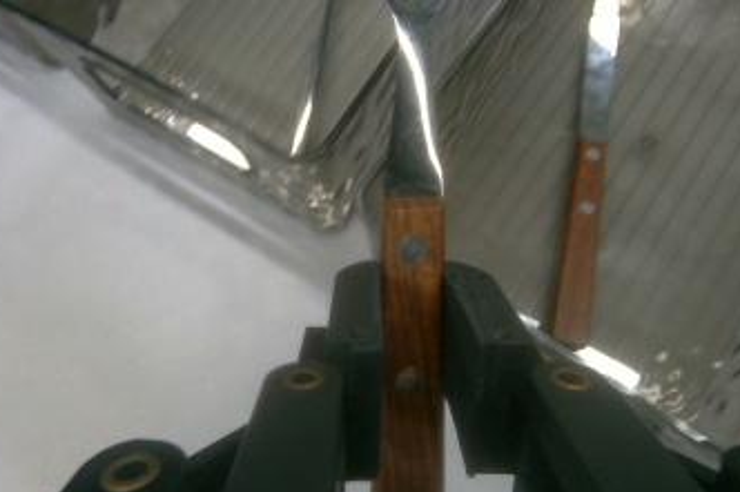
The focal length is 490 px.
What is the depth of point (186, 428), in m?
0.212
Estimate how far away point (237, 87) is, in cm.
25.5
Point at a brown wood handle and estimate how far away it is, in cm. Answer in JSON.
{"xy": [569, 326], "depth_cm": 20.1}
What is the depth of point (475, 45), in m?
0.165
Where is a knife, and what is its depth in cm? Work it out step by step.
Pixel: (409, 484)
Endpoints: (381, 266), (441, 267)
Span in pixels = sqrt((441 - 381)^2 + (267 - 266)^2) = 60 px
True span: about 1.0 cm
Distance from the camera = focal length * true span / span in pixels = 490 * 1.0 / 60 = 8.2 cm
